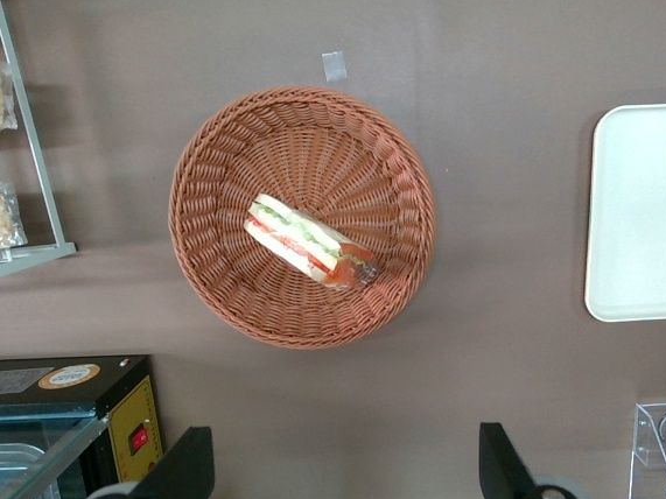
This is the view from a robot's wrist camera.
If the camera pans steadily, which direction, right or left, makes the basket located at (223, 282) drop out of view soonest? right
If a plan requires the sandwich located at (309, 241) to be right of the gripper in the camera view, is that requirement met? no
